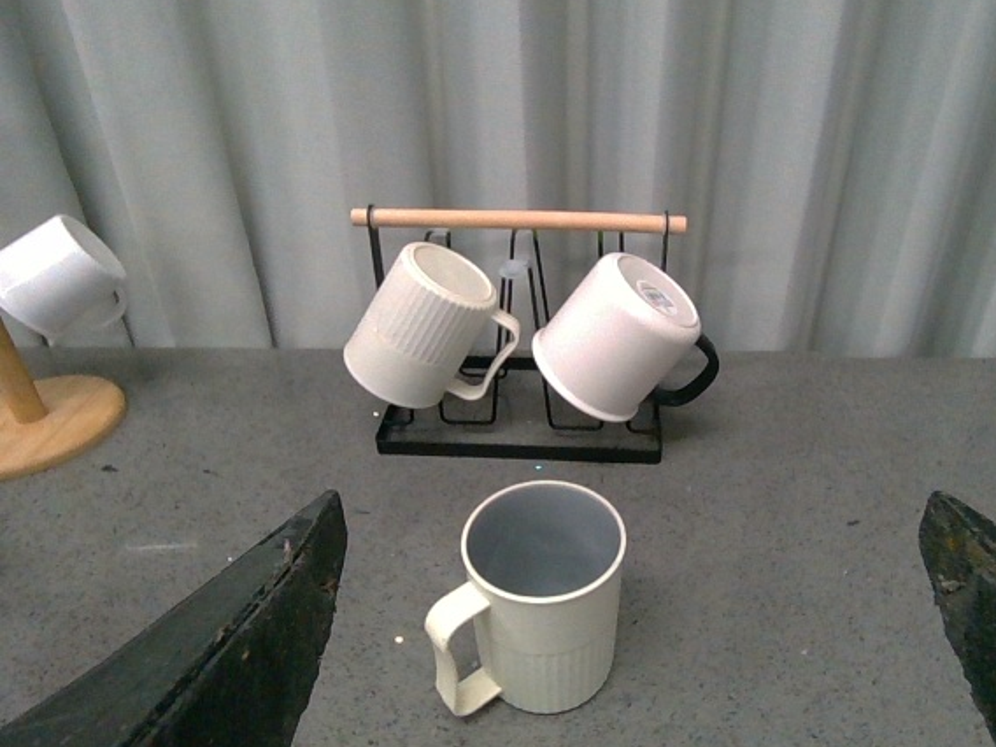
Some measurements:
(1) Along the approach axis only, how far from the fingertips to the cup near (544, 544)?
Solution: 222 mm
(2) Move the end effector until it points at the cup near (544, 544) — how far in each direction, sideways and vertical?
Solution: 19 mm to the left / 233 mm down
